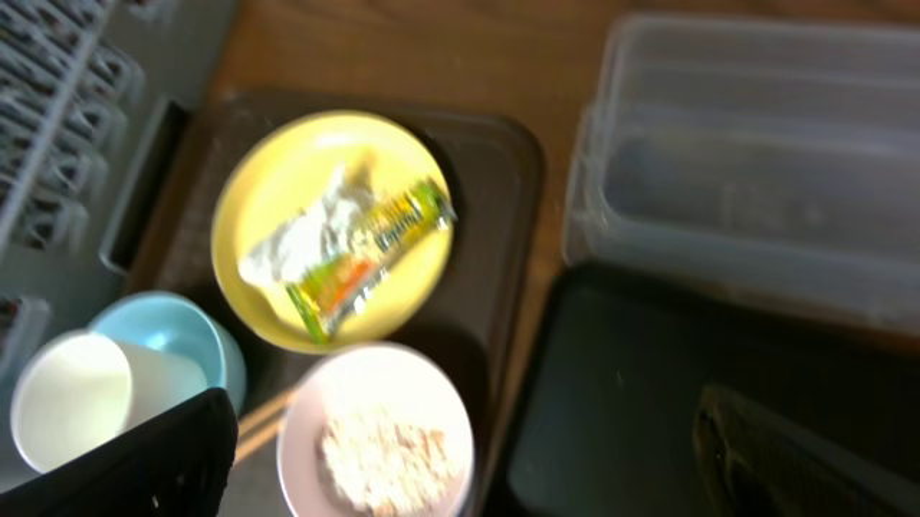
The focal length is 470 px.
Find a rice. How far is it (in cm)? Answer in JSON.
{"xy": [391, 468], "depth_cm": 29.9}
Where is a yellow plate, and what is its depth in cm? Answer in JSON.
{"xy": [282, 174], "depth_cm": 37.2}
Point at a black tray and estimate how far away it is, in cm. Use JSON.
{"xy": [483, 148], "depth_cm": 36.7}
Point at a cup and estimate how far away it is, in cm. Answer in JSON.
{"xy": [97, 385], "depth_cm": 27.1}
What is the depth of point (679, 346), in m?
0.310
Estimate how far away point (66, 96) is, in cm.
31.1
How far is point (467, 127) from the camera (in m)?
0.371
